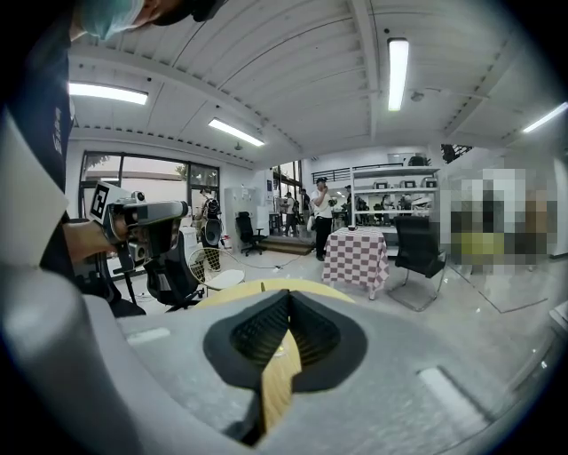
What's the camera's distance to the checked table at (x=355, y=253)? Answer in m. About 1.40 m.
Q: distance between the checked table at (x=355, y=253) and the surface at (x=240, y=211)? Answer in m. About 3.58 m.
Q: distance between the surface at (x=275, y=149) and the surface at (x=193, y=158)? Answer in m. About 2.45 m.
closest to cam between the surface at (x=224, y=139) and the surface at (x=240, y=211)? The surface at (x=224, y=139).
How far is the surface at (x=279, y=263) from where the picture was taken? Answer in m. About 2.92 m.
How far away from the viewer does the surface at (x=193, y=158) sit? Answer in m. About 3.16 m.
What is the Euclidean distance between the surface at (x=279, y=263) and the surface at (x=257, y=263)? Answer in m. About 0.51 m.
